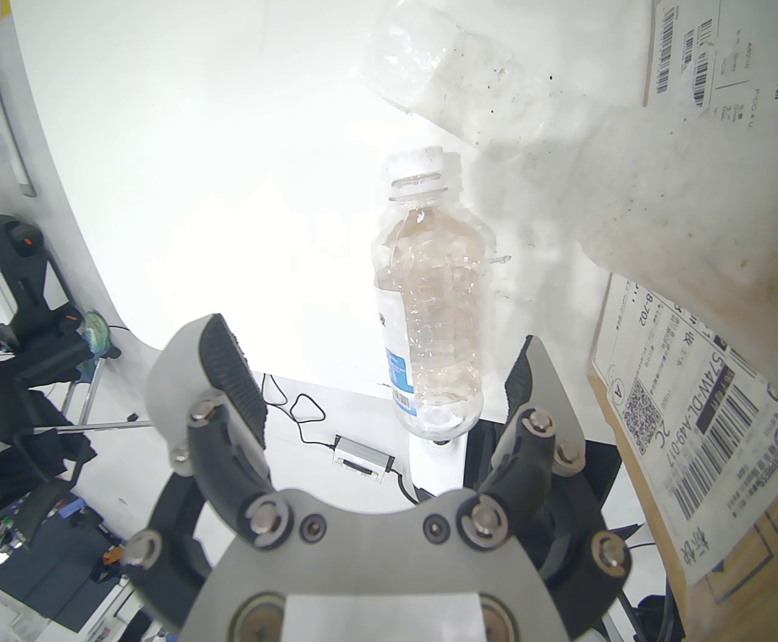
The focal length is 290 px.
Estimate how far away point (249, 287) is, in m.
0.268
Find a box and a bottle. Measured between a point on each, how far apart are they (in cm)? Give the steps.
Box: pixel (693, 417), depth ~ 9.7 cm
Bottle: pixel (428, 257), depth ~ 15.4 cm
Offset across the image ~ 11.3 cm
Depth offset = 15.4 - 9.7 = 5.7 cm
Straight-line distance = sqrt(offset across the image**2 + depth offset**2) = sqrt(11.3**2 + 5.7**2) = 12.7 cm
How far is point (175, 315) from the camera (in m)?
0.318
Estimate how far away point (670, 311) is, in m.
0.114
